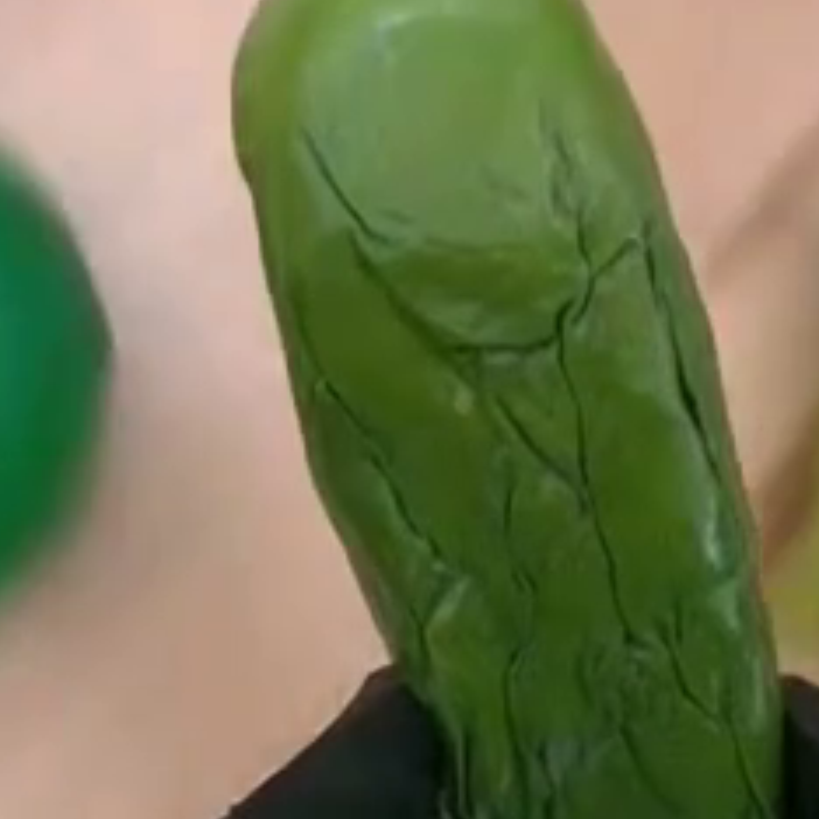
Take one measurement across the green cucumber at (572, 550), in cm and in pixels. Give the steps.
True span ≈ 3.0 cm
Edge pixels: (367, 598), (746, 510)
Span in pixels = √((746 - 367)² + (598 - 510)²) = 389 px
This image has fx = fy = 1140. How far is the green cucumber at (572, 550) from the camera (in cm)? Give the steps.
Depth = focal length · true span / span in pixels = 1140 · 3.0 / 389 = 8.8 cm
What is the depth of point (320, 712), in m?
0.245
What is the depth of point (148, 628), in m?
0.233
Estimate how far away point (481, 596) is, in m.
0.087
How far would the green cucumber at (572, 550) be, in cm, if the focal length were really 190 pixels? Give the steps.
Depth = focal length · true span / span in pixels = 190 · 3.0 / 389 = 1.5 cm
